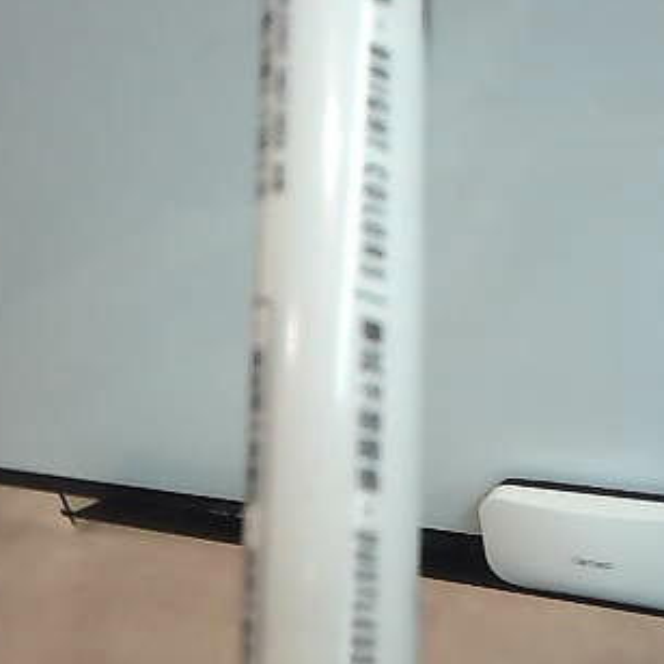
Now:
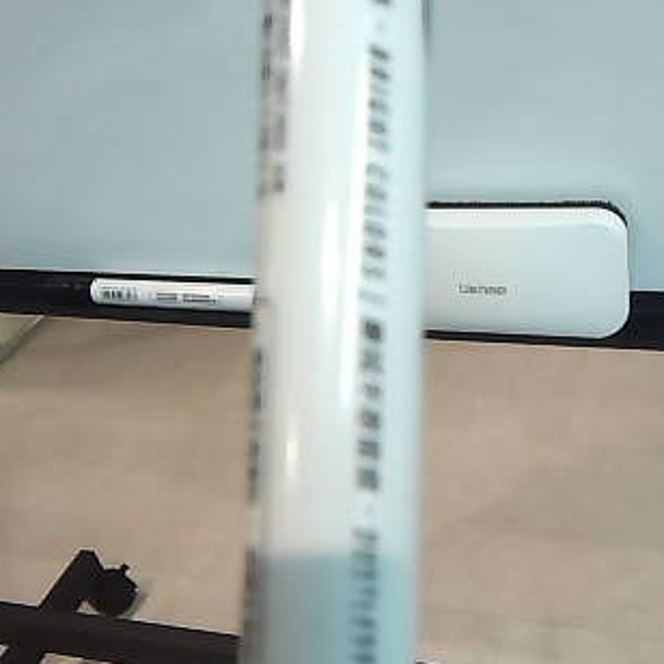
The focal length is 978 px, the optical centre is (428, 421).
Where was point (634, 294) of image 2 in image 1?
out of view
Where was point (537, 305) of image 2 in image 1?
[639, 581]
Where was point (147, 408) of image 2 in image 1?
[241, 564]
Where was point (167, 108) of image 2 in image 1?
hidden
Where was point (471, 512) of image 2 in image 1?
out of view
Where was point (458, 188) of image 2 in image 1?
[573, 474]
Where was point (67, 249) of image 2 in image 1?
[230, 482]
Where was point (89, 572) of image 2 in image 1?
out of view
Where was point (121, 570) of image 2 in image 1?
out of view
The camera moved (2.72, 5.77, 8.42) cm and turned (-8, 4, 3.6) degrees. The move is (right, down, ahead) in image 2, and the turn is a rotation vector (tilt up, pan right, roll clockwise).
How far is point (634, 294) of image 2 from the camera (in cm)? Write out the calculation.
In image 1: out of view, so can't triangulate
Estimated depth ≈ 45.4 cm
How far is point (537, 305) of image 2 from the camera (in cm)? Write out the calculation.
In image 1: (639, 581)
Lens distortion: small
Corrected for the turn = (639, 581) rotated by (8, -4, -3.6) degrees = (571, 431)
Parallax in y = 431 - 305 = 126 px
Pixels from centre = 431 - 421 = 10 px
Depth = (focal length × move down - pixels from centre × move ahead) / parallax = (978 × 5.77 - 10 × 8.42) / 126 = (5643.06 - 84.2) / 126 = 5558.86 / 126 = 44.1 cm
